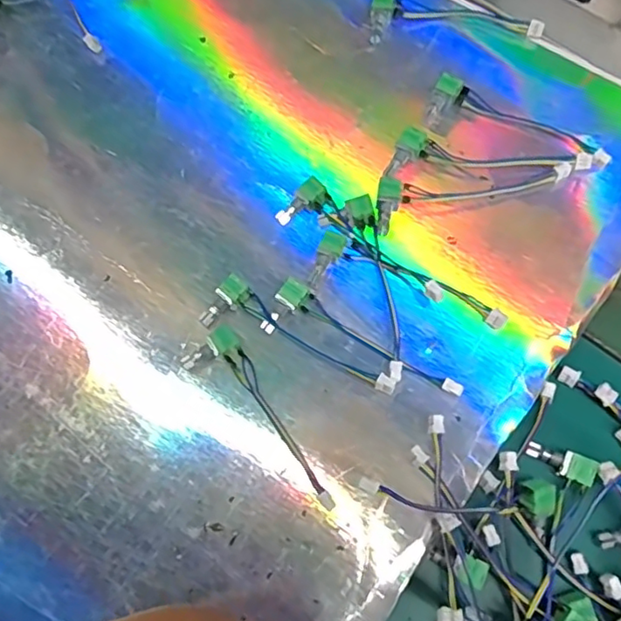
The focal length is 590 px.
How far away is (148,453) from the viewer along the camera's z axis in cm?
26.2

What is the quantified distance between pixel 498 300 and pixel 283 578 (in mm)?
152

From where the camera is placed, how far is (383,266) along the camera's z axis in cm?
27.7

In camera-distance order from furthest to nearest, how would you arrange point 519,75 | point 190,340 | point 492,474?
point 519,75 → point 190,340 → point 492,474

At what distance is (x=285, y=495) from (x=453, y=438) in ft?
0.25

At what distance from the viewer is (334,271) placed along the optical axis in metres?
0.28

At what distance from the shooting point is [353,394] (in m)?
0.26

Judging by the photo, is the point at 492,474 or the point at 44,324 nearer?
the point at 492,474

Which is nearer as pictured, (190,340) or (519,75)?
(190,340)

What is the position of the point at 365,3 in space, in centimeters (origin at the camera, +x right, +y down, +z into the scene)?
(3.1, -17.2, 33.7)

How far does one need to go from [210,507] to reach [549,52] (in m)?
0.29

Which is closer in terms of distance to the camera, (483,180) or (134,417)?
(134,417)

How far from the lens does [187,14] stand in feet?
1.14

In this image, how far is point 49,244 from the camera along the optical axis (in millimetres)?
299

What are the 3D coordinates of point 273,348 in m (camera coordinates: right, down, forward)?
(-0.017, 0.017, 0.274)

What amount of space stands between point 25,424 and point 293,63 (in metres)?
0.23

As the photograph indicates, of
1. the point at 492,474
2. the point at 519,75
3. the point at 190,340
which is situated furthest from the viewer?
the point at 519,75

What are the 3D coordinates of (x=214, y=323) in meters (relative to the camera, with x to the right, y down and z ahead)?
(-0.046, 0.006, 0.280)

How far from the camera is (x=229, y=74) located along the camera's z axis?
331mm

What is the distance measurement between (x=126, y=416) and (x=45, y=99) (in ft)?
0.61

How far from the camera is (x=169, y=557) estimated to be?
245mm

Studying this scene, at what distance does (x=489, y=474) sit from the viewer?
25.0cm

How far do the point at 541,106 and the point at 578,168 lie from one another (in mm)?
43
